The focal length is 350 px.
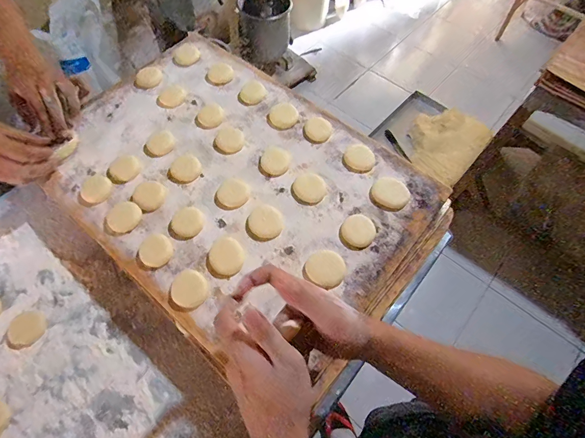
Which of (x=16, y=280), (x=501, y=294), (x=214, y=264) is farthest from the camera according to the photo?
(x=501, y=294)

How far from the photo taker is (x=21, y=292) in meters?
0.537

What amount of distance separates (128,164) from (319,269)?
0.351 m

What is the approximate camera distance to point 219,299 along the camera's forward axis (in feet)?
1.532

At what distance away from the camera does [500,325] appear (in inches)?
37.02

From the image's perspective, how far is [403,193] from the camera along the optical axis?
1.807 feet

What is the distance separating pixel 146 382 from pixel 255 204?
293 millimetres

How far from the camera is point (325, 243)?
0.505 meters

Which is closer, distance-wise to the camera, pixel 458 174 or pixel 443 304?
pixel 443 304

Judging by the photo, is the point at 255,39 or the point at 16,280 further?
the point at 255,39

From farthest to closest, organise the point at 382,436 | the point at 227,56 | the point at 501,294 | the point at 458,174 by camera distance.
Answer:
the point at 458,174, the point at 501,294, the point at 227,56, the point at 382,436

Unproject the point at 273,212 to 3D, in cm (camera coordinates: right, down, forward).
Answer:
(-3.0, -1.0, 52.5)

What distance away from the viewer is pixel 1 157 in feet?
1.660

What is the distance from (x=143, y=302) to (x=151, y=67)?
452mm

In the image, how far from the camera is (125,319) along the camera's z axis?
51.3 centimetres

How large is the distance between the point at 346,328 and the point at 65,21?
1.624 metres

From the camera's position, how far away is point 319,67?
7.635 ft

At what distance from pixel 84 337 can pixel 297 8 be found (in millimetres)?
2620

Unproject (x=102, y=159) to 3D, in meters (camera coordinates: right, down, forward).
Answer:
(-0.316, -0.099, 0.573)

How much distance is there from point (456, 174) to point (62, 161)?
197.6 cm

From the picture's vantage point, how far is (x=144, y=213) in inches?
20.74

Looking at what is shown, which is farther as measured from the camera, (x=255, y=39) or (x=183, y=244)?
(x=255, y=39)

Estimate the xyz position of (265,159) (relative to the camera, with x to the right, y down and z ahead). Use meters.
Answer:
(-0.045, -0.101, 0.580)
